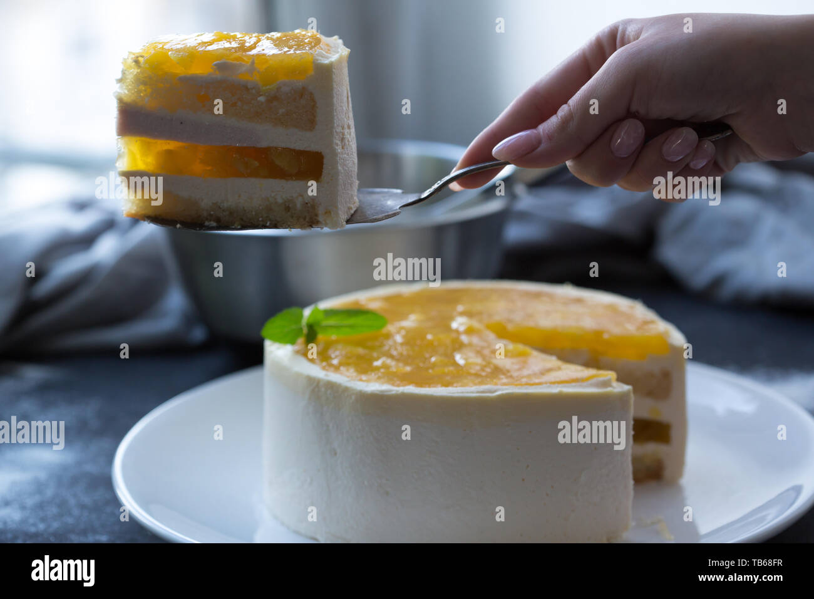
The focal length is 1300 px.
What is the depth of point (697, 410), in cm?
63.7
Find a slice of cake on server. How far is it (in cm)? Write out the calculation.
Position in the image: (240, 130)
Opposite edges: (118, 113), (354, 145)
Apparent size = sqrt((354 - 118)**2 + (145 - 113)**2) = 238 px
Physical size ~ 8.8 cm
Distance = focal length * physical size / apparent size = 1300 * 8.8 / 238 = 48.1 cm
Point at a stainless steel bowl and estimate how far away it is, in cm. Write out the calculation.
Position in the image: (342, 250)
Opposite edges: (188, 292), (508, 187)
Apparent size = sqrt((508 - 188)**2 + (292 - 187)**2) = 337 px
Physical size ~ 17.2 cm
Distance = focal length * physical size / apparent size = 1300 * 17.2 / 337 = 66.4 cm
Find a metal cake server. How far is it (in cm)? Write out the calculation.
Position in the image: (401, 199)
Opposite edges: (144, 219), (730, 130)
Apparent size = sqrt((730 - 144)**2 + (219 - 130)**2) = 593 px
Physical size ~ 22.8 cm
Distance = focal length * physical size / apparent size = 1300 * 22.8 / 593 = 50.0 cm
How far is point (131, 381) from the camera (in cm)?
70.7
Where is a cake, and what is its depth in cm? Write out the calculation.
Position in the image: (474, 415)
Opposite edges: (266, 441), (683, 392)
Apparent size = sqrt((683 - 266)**2 + (441 - 392)**2) = 420 px
Physical size ~ 16.9 cm
Distance = focal length * physical size / apparent size = 1300 * 16.9 / 420 = 52.3 cm
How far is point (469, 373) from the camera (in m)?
0.526
